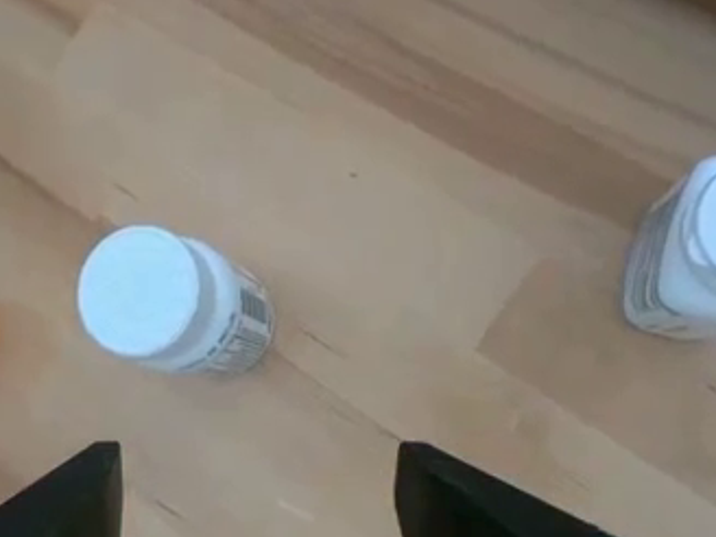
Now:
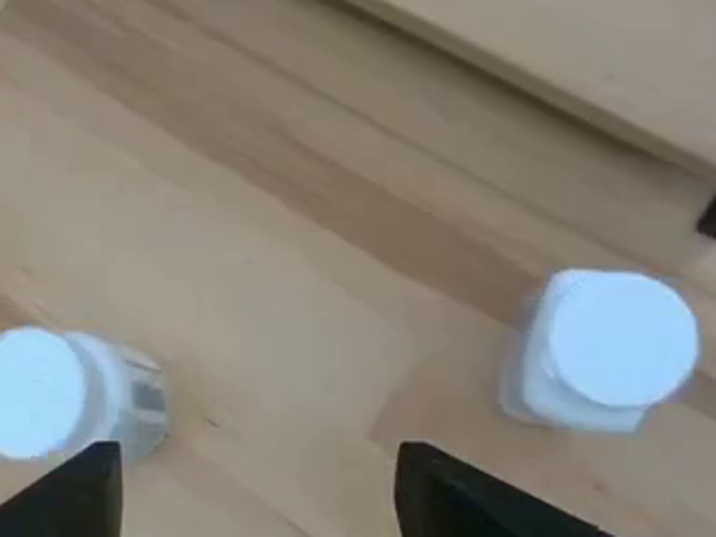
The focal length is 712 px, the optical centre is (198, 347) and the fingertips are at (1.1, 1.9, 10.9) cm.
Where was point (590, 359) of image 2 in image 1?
out of view
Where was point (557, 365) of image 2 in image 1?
[706, 252]
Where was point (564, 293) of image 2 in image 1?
[714, 177]
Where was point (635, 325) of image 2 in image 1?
out of view
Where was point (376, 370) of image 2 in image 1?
[486, 279]
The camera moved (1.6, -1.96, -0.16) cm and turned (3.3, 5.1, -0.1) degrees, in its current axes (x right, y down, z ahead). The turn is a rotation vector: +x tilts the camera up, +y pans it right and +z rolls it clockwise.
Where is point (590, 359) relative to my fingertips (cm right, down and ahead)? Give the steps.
In image 1: out of view, so can't triangulate
Depth ≈ 20.1 cm
Right of the camera = (x - centre x) × depth / focal length = (590 - 198) × 20.1 / 712 = 11.1 cm
Down from the camera = (y - centre y) × depth / focal length = (359 - 347) × 20.1 / 712 = 0.3 cm
Offset = (right, down, depth) - fingertips = (11.1, 0.3, 20.1) - (1.1, 1.9, 10.9) = (10.0, -1.6, 9.2) cm
Would closing now pinch that exact spot? no
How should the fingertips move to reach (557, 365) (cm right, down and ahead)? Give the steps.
In image 1: (706, 252)
Lens distortion: small
Without the rotation = (706, 252) rotated by (-3.3, -5.1, 0.1) degrees = (613, 298)
Shift in y = 298 - 365 = -67 px
Pixels from centre = 298 - 347 = -49 px
Depth = (focal length × move down - pixels from centre × move ahead) / shift = (712 × (-1.96) - (-49) × (-0.16)) / (-67) = (-1395.52 - 7.84) / (-67) = -1403.36 / (-67) = 20.9 cm
Right of the camera = (x - centre x) × depth / focal length = (557 - 198) × 20.9 / 712 = 10.5 cm
Down from the camera = (y - centre y) × depth / focal length = (365 - 347) × 20.9 / 712 = 0.5 cm
Offset = (right, down, depth) - fingertips = (10.5, 0.5, 20.9) - (1.1, 1.9, 10.9) = (9.4, -1.4, 10.0) cm
Would closing now pinch that exact spot? no
